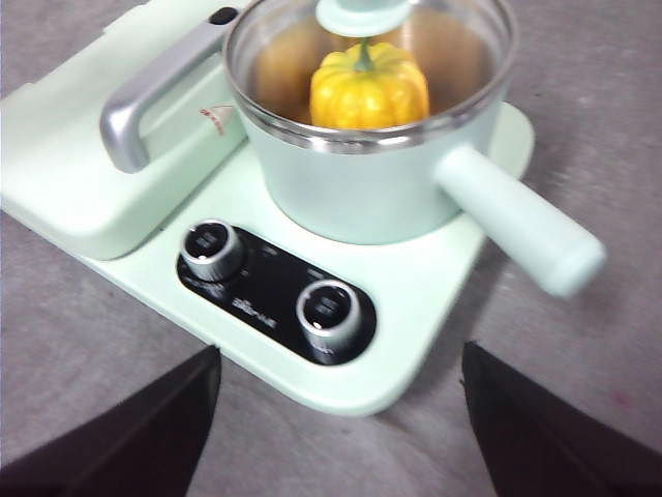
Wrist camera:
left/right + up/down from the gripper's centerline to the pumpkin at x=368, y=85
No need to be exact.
2 cm to the right, 6 cm up
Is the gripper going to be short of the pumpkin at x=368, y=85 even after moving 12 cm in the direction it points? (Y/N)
Y
